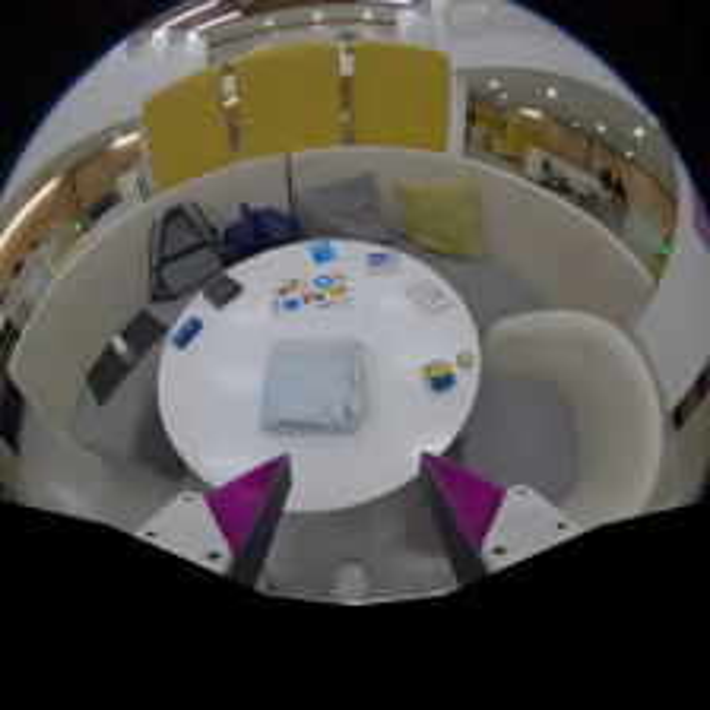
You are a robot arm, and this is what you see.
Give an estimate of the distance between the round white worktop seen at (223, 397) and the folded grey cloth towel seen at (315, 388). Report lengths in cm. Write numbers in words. twenty-one centimetres
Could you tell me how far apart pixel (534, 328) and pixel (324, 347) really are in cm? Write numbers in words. sixty-one centimetres
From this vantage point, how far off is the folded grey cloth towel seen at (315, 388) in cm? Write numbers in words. fifty-one centimetres
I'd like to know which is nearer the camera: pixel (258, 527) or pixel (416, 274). pixel (258, 527)
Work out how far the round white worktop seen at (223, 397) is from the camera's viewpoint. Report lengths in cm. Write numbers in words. fifty-five centimetres
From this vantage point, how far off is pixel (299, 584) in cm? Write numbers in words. seventy-eight centimetres
